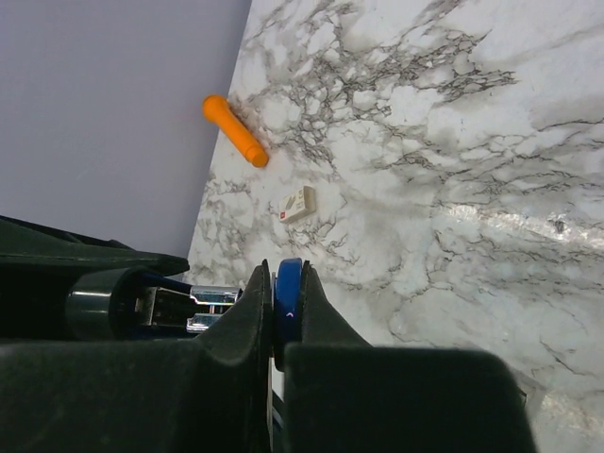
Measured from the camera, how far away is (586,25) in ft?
0.83

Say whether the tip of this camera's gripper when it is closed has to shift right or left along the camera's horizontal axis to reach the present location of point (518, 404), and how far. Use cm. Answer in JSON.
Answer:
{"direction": "right", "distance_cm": 2.4}

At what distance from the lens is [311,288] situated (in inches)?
4.70

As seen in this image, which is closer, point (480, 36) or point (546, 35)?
point (546, 35)

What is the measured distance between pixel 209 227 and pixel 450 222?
0.48m

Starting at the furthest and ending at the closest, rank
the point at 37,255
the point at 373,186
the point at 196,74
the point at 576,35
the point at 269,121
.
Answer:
the point at 196,74
the point at 269,121
the point at 373,186
the point at 576,35
the point at 37,255

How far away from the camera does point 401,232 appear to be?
347mm

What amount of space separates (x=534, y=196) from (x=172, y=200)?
0.63 metres

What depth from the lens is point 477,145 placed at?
0.30 m

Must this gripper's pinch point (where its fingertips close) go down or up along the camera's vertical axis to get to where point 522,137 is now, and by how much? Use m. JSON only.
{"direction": "up", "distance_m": 0.088}

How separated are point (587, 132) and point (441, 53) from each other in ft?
0.50

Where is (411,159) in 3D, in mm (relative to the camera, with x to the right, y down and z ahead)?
(101, -66, 352)

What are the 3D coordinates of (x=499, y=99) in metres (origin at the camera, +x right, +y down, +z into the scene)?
(0.155, -0.102, 0.292)

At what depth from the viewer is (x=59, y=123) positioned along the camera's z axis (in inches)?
23.42

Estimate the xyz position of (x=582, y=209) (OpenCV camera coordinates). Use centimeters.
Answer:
(18.1, -1.2, 23.8)

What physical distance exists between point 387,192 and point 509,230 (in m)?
0.12

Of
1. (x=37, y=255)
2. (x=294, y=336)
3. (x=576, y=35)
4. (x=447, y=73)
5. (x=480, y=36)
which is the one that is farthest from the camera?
(x=447, y=73)

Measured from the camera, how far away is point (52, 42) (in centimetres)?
56.7

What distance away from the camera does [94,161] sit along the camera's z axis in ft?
2.08

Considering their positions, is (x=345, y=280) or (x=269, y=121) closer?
(x=345, y=280)

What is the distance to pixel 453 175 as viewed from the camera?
314 mm

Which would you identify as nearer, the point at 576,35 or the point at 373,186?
the point at 576,35

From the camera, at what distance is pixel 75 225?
64.1 cm

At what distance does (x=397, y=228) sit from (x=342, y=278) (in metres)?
0.09

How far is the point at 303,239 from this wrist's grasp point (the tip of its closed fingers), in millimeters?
313

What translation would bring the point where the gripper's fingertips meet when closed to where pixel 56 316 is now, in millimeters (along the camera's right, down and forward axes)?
(-112, 22, 25)

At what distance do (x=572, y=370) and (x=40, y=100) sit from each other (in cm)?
73.6
